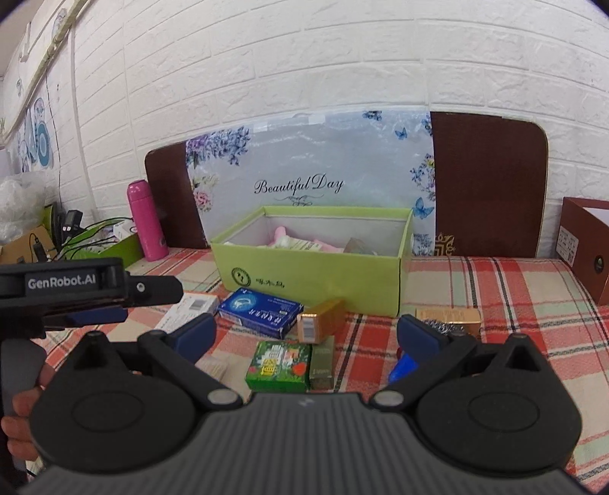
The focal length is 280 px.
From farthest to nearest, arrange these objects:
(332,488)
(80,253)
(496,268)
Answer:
1. (80,253)
2. (496,268)
3. (332,488)

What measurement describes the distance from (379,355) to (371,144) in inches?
12.41

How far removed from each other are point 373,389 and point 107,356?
0.252m

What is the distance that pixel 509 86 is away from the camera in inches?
12.44

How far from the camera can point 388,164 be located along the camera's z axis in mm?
430

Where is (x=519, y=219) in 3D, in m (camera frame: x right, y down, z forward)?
(0.366, -0.049, 0.382)

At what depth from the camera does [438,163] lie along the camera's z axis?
0.402 meters

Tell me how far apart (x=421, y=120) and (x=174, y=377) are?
0.448 m

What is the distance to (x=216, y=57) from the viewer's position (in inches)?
17.97

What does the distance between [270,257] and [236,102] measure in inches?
13.00

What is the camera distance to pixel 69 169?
0.781 metres

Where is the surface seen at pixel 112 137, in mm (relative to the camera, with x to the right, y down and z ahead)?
(-564, -321, 638)

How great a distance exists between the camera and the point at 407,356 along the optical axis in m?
0.217

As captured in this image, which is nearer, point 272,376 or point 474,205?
point 272,376

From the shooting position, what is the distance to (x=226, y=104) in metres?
0.498

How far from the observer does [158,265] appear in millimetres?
577

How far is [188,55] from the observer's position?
469mm

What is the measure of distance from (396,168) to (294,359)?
0.327 metres

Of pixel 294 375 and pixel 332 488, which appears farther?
pixel 294 375

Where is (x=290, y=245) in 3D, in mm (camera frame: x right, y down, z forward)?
(-25, -4, 481)

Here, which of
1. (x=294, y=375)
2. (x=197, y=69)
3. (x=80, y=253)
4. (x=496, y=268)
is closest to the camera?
(x=294, y=375)

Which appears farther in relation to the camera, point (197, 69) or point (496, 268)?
point (197, 69)

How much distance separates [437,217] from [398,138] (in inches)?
5.76
